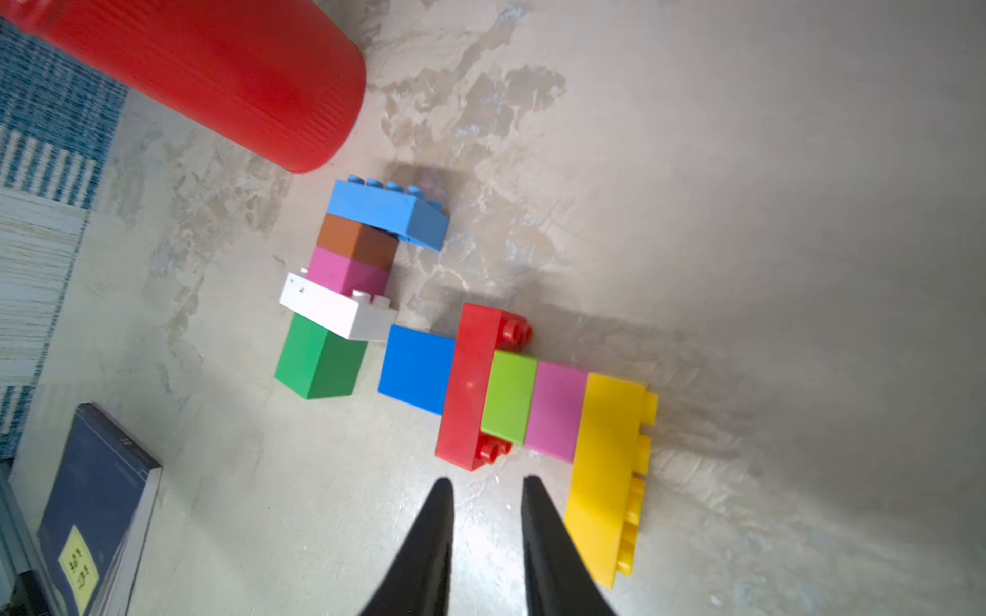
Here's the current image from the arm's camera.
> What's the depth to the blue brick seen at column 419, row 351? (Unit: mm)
Maybe 164 mm.
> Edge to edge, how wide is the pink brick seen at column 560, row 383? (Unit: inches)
Just about 0.7 in.
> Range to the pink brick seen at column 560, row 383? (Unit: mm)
The depth is 132 mm.
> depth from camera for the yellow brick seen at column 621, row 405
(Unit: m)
0.121 m, roughly.
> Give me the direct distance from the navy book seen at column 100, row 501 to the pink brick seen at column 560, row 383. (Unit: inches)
Close to 17.9 in.
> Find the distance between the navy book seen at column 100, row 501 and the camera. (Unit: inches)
Close to 12.7 in.
